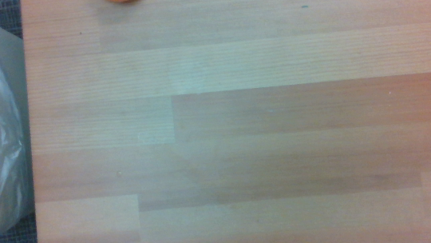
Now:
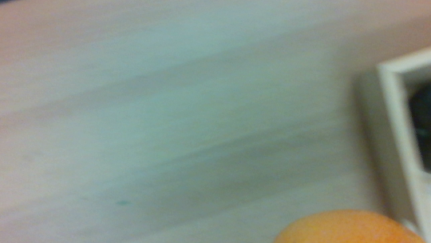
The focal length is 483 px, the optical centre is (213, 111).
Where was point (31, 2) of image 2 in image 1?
out of view
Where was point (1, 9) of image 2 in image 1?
out of view
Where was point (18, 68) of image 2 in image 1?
out of view
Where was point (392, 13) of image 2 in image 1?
out of view
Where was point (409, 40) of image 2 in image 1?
out of view
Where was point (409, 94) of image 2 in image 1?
out of view
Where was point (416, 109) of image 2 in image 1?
out of view
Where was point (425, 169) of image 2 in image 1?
out of view
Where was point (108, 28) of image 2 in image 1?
out of view
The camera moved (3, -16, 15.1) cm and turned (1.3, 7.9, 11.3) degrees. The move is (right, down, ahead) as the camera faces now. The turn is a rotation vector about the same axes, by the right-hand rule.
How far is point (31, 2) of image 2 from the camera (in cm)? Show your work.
Match in image 1: out of view, so can't triangulate
Depth ≈ 33.8 cm
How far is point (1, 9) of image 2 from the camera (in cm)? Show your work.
Match in image 1: out of view, so can't triangulate
Depth ≈ 33.7 cm
